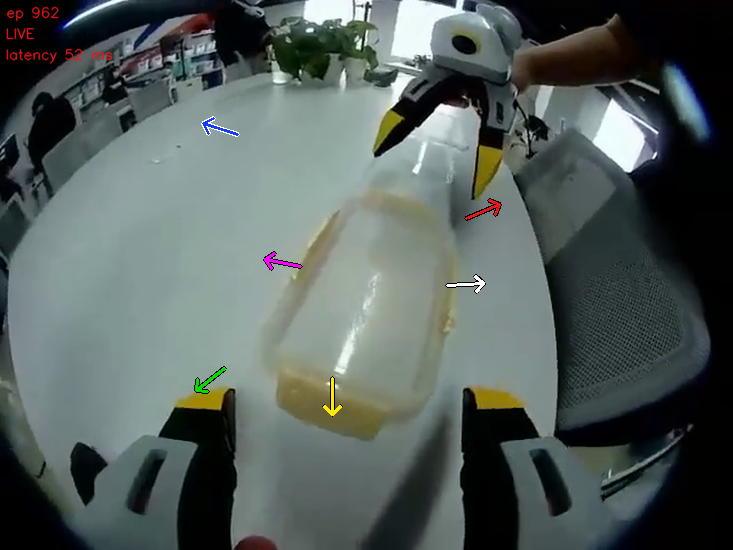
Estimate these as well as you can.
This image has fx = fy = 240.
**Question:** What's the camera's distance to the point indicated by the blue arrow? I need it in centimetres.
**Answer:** Around 39.1 cm.

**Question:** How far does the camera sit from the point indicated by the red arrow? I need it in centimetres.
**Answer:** Around 28.4 cm.

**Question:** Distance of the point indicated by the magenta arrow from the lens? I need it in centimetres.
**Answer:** Around 18.4 cm.

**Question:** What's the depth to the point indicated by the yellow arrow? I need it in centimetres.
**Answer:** Around 12.3 cm.

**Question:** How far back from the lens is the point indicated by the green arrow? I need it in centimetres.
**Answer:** Around 11.8 cm.

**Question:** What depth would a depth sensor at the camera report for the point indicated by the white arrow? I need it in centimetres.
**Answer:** Around 19.6 cm.

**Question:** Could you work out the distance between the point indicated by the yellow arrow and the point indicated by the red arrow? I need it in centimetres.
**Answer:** Around 31.9 cm.

